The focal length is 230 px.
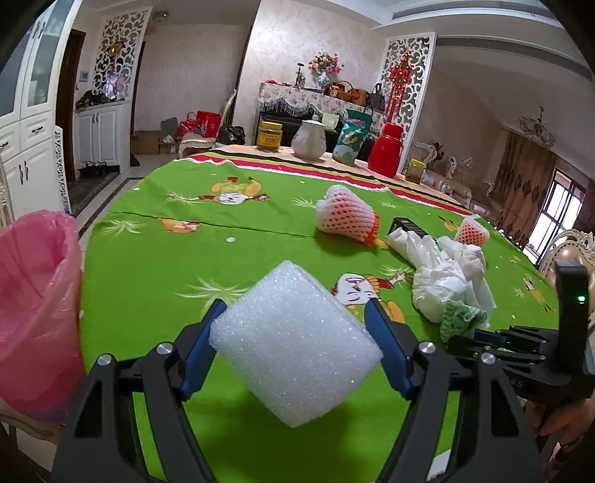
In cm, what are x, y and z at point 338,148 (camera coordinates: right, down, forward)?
(17.2, -39.9, 88.3)

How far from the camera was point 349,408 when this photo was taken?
0.135 meters

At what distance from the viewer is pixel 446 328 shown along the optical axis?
0.182 metres

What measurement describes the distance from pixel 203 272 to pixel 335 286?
5.76 inches

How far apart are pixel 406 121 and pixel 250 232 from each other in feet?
8.740

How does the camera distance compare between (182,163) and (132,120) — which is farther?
(132,120)

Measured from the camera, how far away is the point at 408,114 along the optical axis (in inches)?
82.57

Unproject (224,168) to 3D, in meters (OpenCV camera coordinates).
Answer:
(-0.179, -0.188, 0.522)

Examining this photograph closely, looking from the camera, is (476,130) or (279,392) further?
(476,130)

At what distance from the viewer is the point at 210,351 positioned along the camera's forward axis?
0.284 ft

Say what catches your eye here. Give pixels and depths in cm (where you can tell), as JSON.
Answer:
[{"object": "foam block", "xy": [293, 345], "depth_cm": 8.1}, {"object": "pink-lined bin", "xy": [37, 297]}]

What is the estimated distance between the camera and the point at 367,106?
7.785 feet

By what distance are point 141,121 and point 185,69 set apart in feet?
3.837

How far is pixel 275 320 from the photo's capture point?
0.085 metres

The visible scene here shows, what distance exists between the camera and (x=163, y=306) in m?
0.177

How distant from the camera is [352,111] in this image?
0.843 metres

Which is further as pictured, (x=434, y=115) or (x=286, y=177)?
(x=434, y=115)

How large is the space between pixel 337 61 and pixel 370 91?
27.54 inches
